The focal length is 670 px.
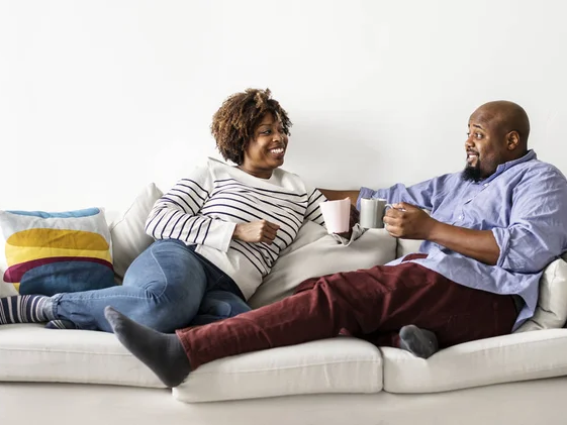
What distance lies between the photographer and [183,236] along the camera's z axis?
2.32m

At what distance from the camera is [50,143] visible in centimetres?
279

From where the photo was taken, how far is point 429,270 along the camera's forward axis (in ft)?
6.93

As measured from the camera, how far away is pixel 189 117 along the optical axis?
279cm

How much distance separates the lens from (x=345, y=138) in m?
2.85

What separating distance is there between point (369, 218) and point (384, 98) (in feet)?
2.75

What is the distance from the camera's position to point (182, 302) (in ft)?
6.78

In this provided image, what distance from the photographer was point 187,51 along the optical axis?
276cm

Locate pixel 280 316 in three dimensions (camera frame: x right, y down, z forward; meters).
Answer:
(-0.01, 0.30, 1.95)

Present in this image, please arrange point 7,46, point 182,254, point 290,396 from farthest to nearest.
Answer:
point 7,46 → point 182,254 → point 290,396

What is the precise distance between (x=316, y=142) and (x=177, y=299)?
3.52 feet

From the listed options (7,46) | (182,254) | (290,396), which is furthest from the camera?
(7,46)

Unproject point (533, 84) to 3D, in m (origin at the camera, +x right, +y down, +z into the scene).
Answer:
(1.06, -0.54, 2.85)

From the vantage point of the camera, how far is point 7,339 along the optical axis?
1945 millimetres

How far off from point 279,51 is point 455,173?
87cm

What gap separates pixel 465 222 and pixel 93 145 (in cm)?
153

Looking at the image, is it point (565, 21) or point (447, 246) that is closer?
point (447, 246)

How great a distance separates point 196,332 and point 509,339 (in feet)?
3.02

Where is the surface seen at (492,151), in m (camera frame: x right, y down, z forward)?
(0.73, -0.21, 2.36)

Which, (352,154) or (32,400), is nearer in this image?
(32,400)

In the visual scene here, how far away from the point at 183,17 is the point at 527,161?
1.46 m

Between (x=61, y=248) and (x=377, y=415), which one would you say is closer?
(x=377, y=415)

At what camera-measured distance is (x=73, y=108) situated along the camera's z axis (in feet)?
9.10
